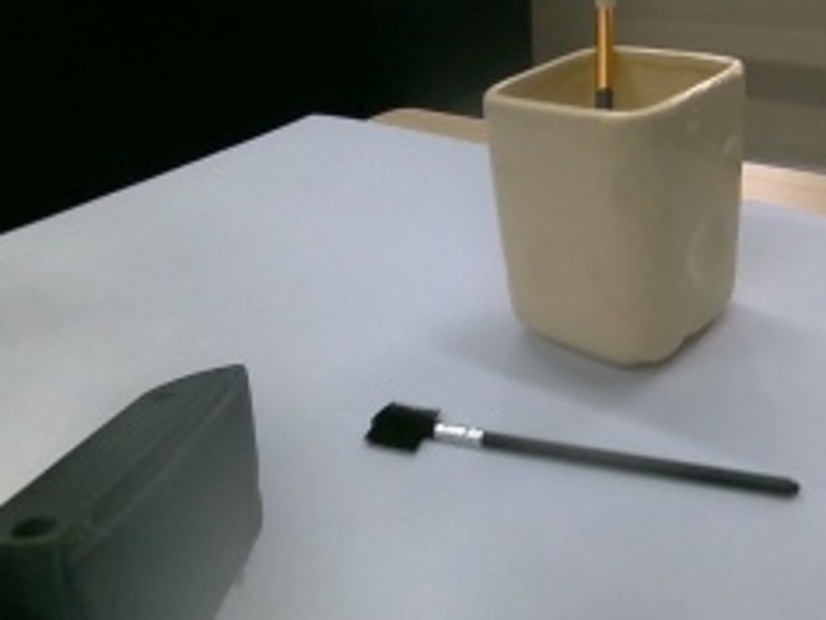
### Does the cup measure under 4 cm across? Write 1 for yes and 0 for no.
0

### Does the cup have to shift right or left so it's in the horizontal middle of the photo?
left

